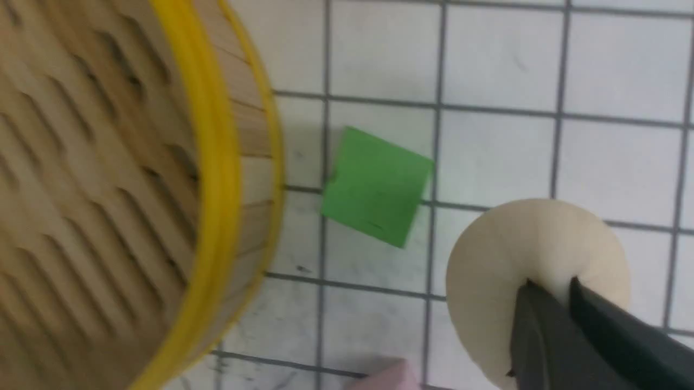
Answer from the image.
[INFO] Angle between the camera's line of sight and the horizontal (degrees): 78
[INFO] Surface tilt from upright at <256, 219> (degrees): 0
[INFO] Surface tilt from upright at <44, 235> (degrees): 79
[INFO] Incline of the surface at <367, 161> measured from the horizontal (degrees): 1
